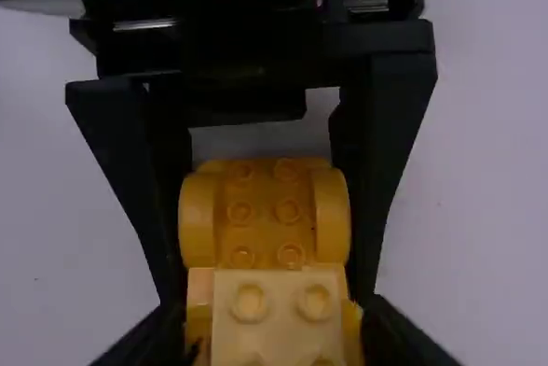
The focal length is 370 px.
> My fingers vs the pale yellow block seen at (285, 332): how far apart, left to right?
right by 0.2 cm
